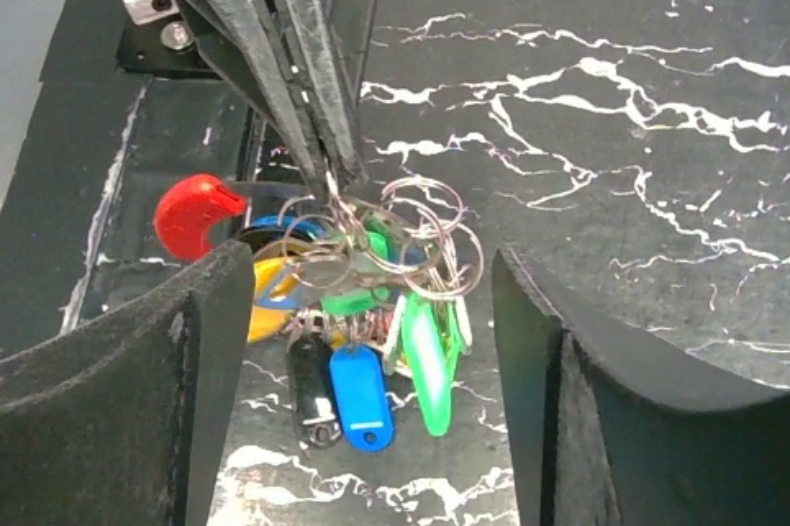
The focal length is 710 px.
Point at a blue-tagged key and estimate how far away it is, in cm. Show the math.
Location: (354, 369)
Opposite edges: (349, 344), (373, 451)
Size in the image = √((373 − 349)² + (451 − 344)²) = 110 px
Real size ≈ 4.7 cm
Depth = focal length × real size ÷ size in the image = 710 × 4.7 ÷ 110 = 30.3 cm
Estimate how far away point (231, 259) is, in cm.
13.1
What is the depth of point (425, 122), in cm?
38.9
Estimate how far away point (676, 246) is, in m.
0.355
